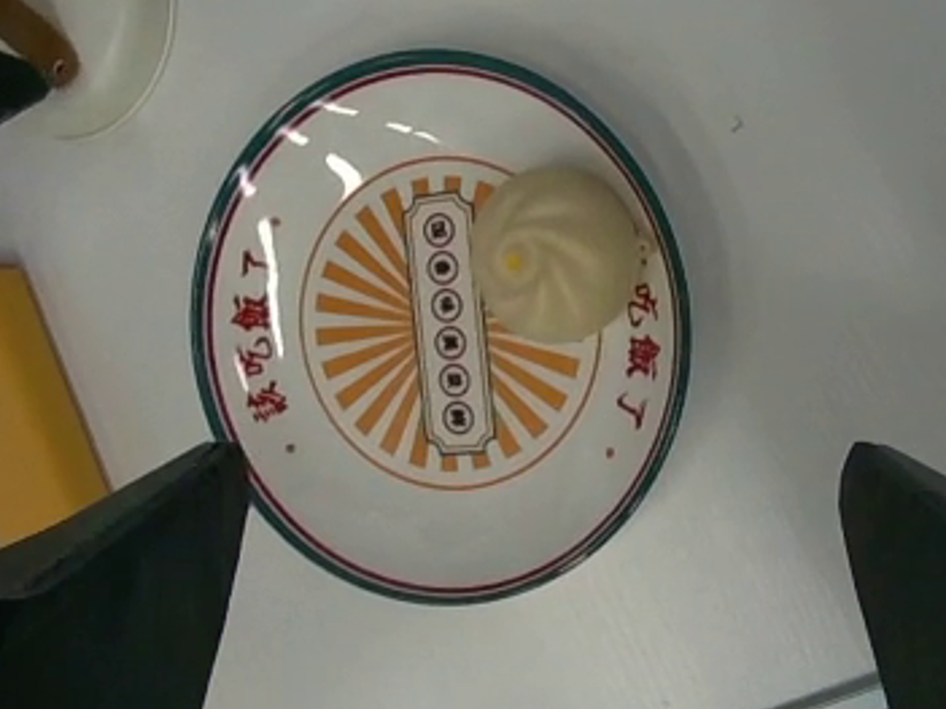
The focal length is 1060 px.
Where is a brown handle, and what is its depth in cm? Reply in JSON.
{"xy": [6, 12], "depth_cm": 42.0}
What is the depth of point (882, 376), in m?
0.350
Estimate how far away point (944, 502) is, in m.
0.115
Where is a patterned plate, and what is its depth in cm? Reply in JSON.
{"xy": [443, 456], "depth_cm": 40.1}
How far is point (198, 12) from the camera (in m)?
0.432
